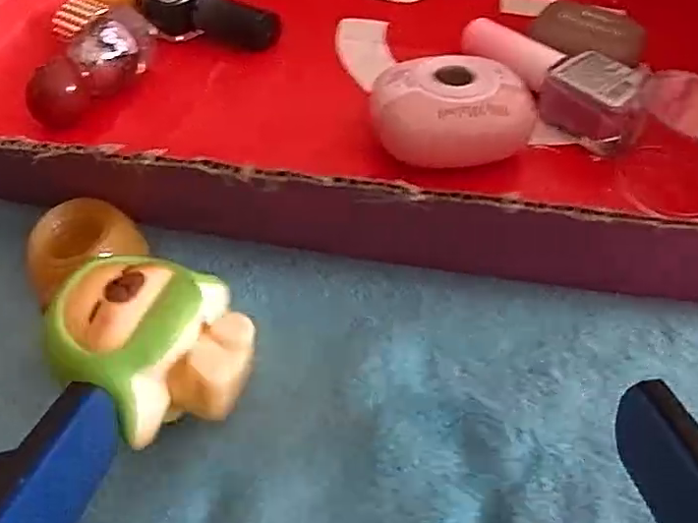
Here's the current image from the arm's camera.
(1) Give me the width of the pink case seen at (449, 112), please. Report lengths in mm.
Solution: roughly 51 millimetres
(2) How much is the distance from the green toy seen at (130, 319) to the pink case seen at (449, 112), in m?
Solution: roughly 0.107 metres
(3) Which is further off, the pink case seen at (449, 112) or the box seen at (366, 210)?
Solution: the pink case
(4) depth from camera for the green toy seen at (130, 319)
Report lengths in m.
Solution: roughly 0.115 metres
